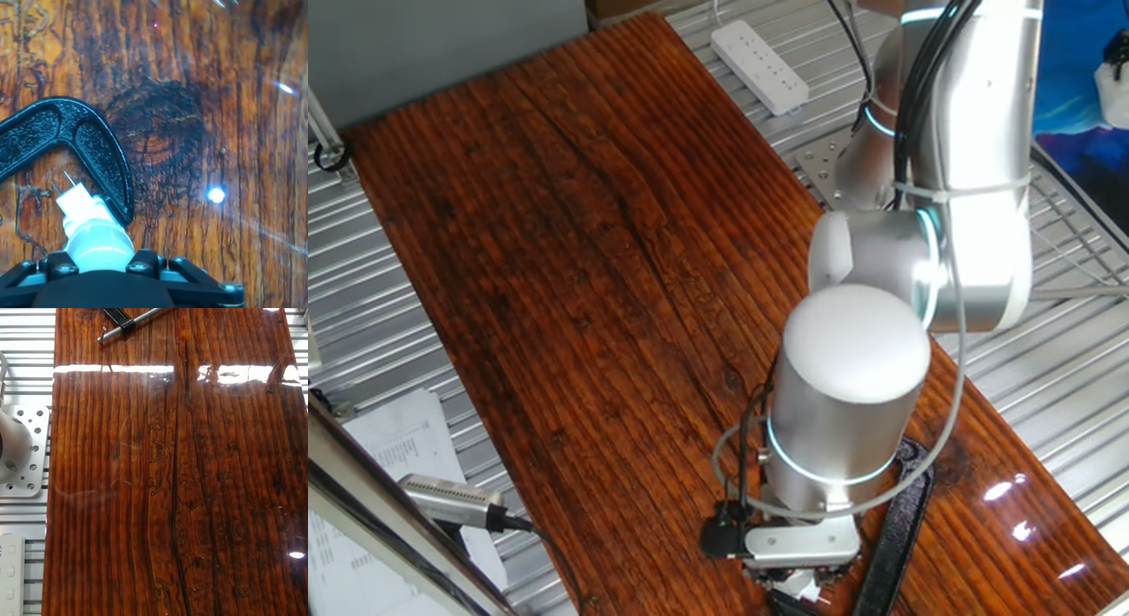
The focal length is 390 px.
(1) What is the direct line distance between the black clamp at pixel x=6, y=163 and the spot at x=164, y=48? Measure in centimetres. Reply in plain English.
Solution: Around 18 cm, point to point.
(2) What is the direct line distance between the spot at x=145, y=232 and the spot at x=164, y=16? Measure in centimetres. Reply in plain English.
Solution: Around 20 cm, point to point.
(3) What is the direct line distance between the spot at x=234, y=59 and the spot at x=175, y=107? Measure in centimetres. Reply in plain English.
Solution: Around 7 cm, point to point.
(4) What is the direct line distance between the spot at x=165, y=163 and the spot at x=212, y=145? Measure in centimetres. Reply in plain English.
Solution: Around 5 cm, point to point.
